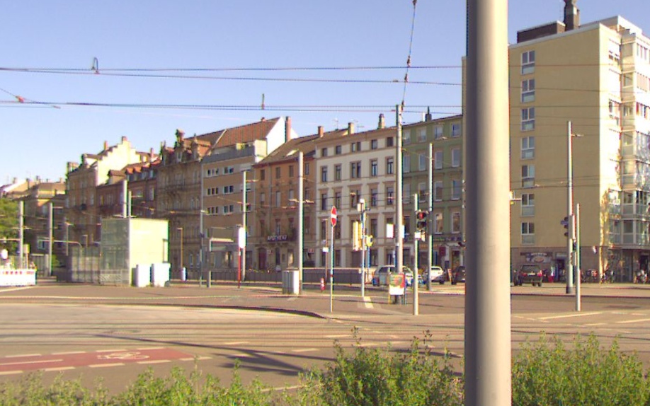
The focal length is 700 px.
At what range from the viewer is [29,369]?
987 centimetres

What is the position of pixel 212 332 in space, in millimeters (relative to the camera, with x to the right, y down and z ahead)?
(-2366, 2662, 15047)

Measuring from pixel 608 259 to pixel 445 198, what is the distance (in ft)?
60.8

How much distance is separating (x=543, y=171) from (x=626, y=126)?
884 cm

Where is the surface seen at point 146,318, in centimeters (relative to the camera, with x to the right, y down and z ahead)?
(-464, 294, 1878)

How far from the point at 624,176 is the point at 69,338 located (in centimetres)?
6039

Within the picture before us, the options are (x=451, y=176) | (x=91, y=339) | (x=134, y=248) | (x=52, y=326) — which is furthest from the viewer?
(x=451, y=176)

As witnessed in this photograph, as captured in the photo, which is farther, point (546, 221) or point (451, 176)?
point (451, 176)

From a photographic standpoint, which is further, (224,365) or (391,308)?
(391,308)

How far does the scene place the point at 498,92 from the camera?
4.13m

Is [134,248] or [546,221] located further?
[546,221]

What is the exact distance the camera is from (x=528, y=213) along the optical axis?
218 feet

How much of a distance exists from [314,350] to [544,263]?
187ft

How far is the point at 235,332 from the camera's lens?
15036mm

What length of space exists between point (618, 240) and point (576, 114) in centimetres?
1228

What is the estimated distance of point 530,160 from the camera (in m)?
66.6

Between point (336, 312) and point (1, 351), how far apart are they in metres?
9.88

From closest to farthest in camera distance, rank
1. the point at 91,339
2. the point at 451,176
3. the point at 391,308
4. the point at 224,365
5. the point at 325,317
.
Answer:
the point at 224,365 → the point at 91,339 → the point at 325,317 → the point at 391,308 → the point at 451,176

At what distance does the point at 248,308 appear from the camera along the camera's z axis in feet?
71.8

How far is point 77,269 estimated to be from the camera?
5692 centimetres

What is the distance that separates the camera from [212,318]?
61.7 ft

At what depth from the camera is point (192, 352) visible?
11.7 meters

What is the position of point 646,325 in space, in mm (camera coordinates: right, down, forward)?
(7755, 2810, 15994)
